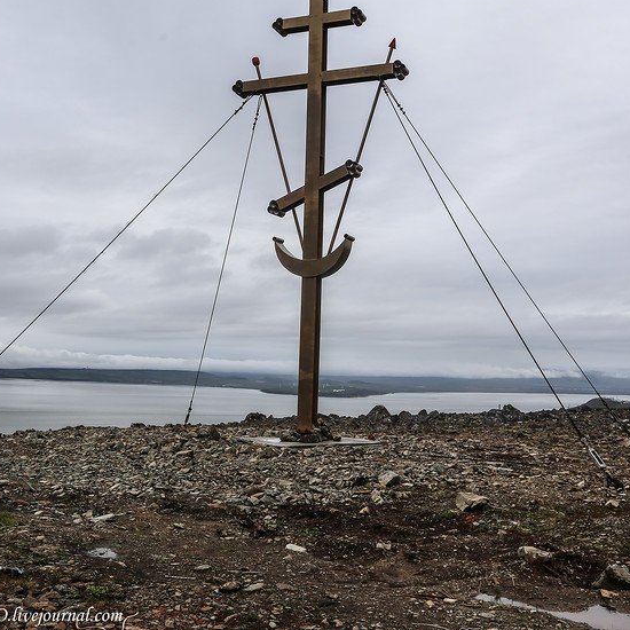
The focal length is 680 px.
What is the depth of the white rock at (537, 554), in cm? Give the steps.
Endpoints: (518, 552), (553, 556)
True size ≈ 38.9 cm
Apparent size = √((553 − 518)² + (556 − 552)²) = 35 px
Depth = focal length × true size / apparent size = 680 × 38.9 / 35 = 755.8 cm
